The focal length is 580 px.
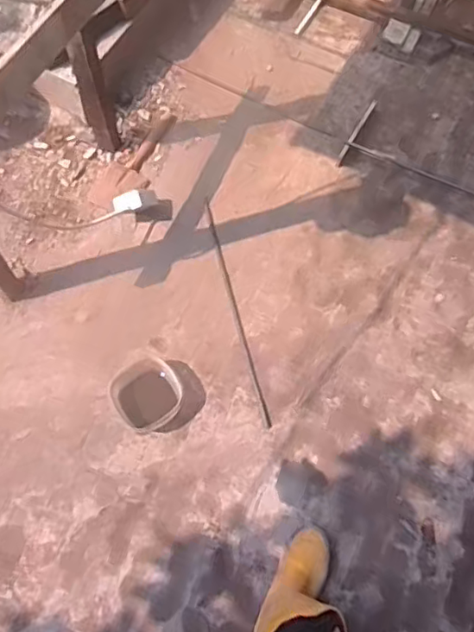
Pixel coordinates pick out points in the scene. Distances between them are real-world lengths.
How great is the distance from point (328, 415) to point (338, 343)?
7.55 inches

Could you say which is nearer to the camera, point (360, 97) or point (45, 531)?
point (45, 531)

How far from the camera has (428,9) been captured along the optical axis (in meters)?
1.913

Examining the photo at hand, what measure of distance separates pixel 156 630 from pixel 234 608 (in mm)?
164

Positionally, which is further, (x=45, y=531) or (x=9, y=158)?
(x=9, y=158)

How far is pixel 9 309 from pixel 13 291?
53 mm

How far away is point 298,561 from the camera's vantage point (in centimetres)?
127.6

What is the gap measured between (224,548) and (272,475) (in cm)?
18.7

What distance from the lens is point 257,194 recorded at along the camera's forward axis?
5.547 feet

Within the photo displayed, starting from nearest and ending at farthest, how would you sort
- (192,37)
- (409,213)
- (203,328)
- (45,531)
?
1. (45,531)
2. (203,328)
3. (409,213)
4. (192,37)

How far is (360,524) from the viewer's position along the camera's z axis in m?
1.344

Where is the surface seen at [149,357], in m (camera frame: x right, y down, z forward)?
(-0.213, 0.096, 1.450)

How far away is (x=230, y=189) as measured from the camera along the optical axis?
169.2cm

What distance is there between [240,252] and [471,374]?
68.7cm

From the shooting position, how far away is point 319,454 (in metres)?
1.405

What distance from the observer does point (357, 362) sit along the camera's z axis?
1.496m

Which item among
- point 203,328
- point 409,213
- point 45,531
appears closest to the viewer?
point 45,531

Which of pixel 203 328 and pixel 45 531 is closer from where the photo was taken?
pixel 45 531

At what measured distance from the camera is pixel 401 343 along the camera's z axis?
4.981 feet

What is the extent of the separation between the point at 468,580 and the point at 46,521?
0.926 metres

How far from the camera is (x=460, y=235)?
1.634 meters

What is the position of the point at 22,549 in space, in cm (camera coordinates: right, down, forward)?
(-46.1, 49.7, 132.3)

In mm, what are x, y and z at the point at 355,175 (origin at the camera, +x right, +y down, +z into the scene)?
(355, -422, 1689)
